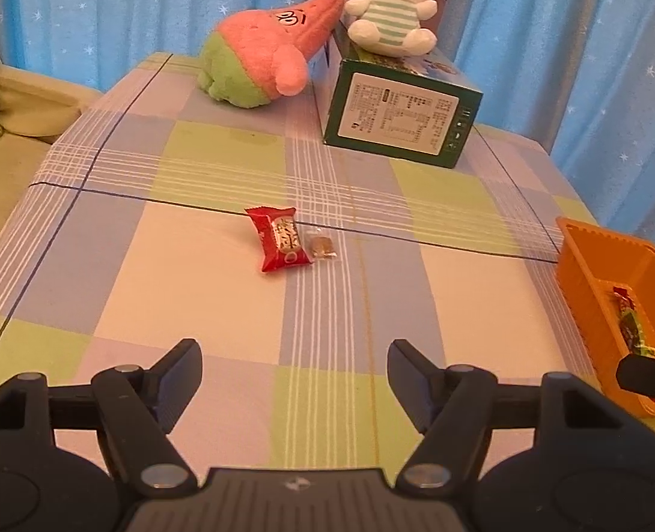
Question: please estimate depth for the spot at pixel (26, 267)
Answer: Around 33.2 cm.

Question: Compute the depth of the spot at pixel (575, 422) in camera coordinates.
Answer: Around 8.1 cm.

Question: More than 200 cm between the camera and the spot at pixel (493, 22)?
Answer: No.

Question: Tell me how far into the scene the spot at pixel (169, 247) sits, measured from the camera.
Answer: Around 39.6 cm.

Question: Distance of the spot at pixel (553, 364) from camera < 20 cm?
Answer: No.

